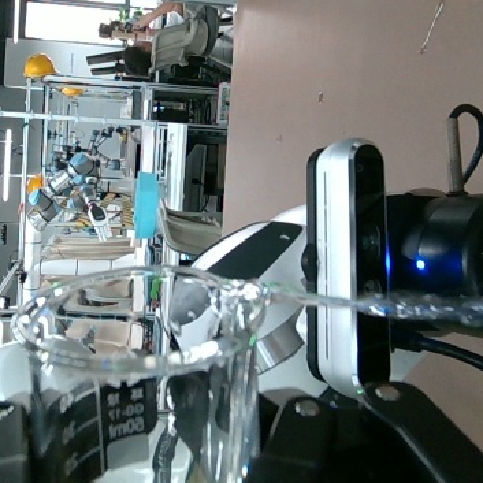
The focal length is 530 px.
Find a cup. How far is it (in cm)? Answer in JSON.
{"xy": [145, 400], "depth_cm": 10.0}
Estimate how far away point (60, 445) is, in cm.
9.5
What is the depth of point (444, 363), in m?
0.490
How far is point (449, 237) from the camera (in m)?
0.238
